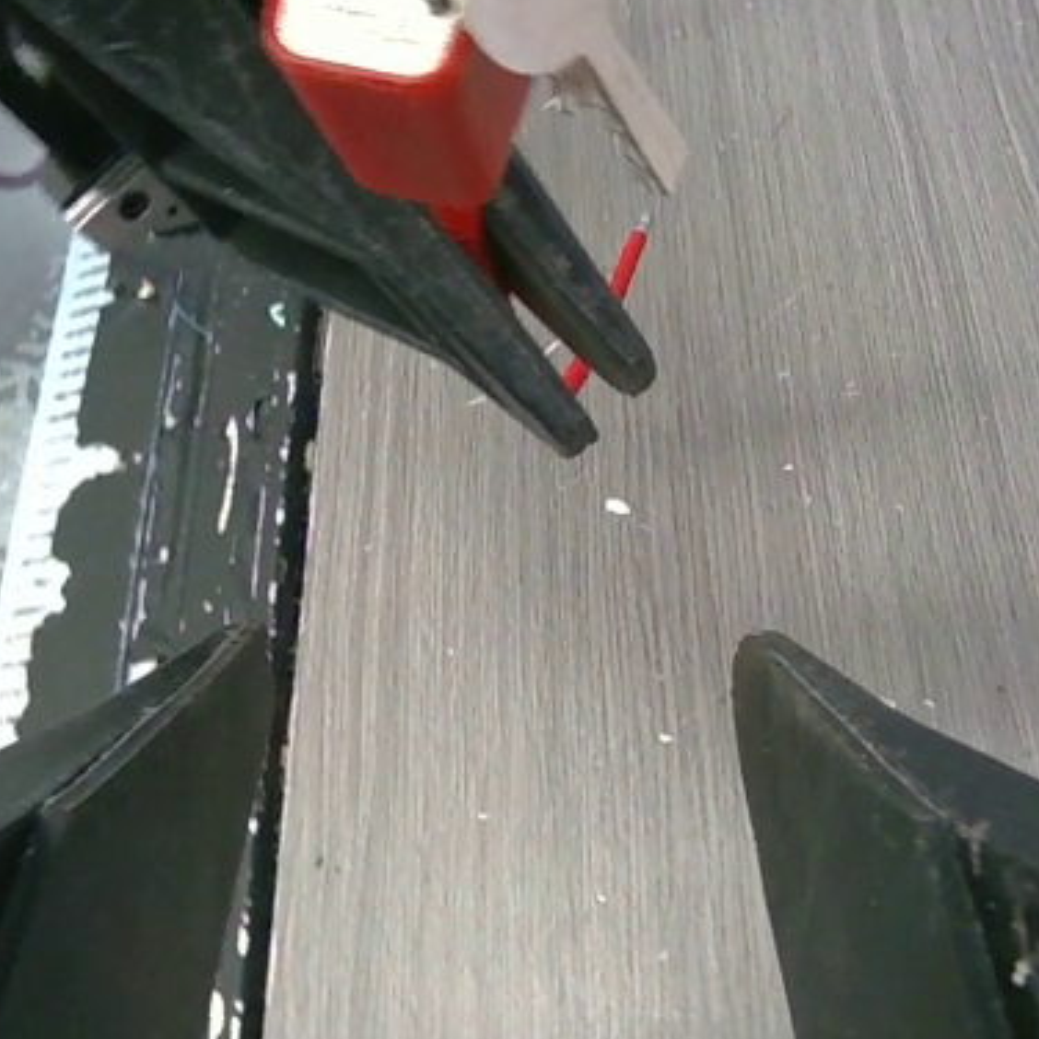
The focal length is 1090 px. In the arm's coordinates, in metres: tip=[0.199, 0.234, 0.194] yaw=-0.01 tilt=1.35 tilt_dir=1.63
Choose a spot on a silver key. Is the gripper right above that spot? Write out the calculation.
Silver key: at (540, 23)
Going straight down, the gripper lands at: (694, 865)
Offset right in the image ≈ 0.027 m (as if seen from straight overhead; perspective puts the point's pixel left of the landing spot)
Offset up in the image ≈ 0.027 m
Image right, in the arm's axes = (cos(yaw), sin(yaw)) = (cos(-0.01), sin(-0.01)) = (1.000, -0.010)
Image up, in the arm's axes = (-sin(yaw), cos(yaw)) = (0.010, 1.000)
Move = offset right * image right + offset up * image up = 0.027 * (1.000, -0.010) + 0.027 * (0.010, 1.000) = (0.027, 0.027) m
Goal = tip + move = (0.199, 0.234) + (0.027, 0.027) = (0.226, 0.261) m
Length of the move = sqrt(0.027^2 + 0.027^2) = 0.038 m
Lined up (within 0.02 m)? 0.038 >= 0.02, so no
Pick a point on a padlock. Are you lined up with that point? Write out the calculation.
Padlock: at (415, 109)
Going straight down, the gripper lands at: (694, 865)
Offset right in the image ≈ 0.015 m (as if seen from straight overhead; perspective puts the point's pixel left of the landing spot)
Offset up in the image ≈ 0.024 m
Image right, in the arm's axes = (cos(yaw), sin(yaw)) = (cos(-0.01), sin(-0.01)) = (1.000, -0.010)
Image up, in the arm's axes = (-sin(yaw), cos(yaw)) = (0.010, 1.000)
Move = offset right * image right + offset up * image up = 0.015 * (1.000, -0.010) + 0.024 * (0.010, 1.000) = (0.015, 0.024) m
Goal = tip + move = (0.199, 0.234) + (0.015, 0.024) = (0.214, 0.258) m
Length of the move = sqrt(0.015^2 + 0.024^2) = 0.028 m
Lined up (within 0.02 m)? 0.028 >= 0.02, so no
